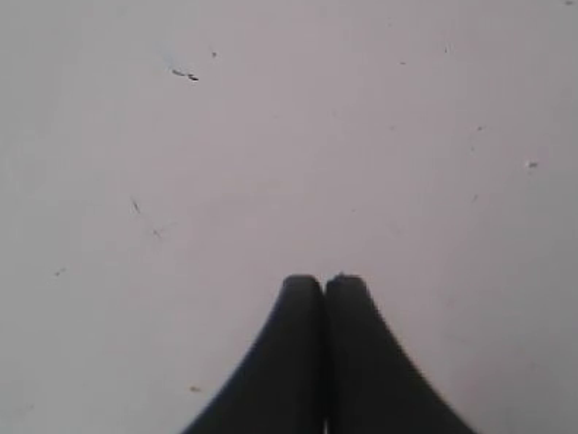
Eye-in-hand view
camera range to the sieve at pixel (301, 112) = no sieve in this image
the spot at pixel (127, 370) depth = 23.6 centimeters
lens-to-table at pixel (288, 40) distance = 31.5 centimeters
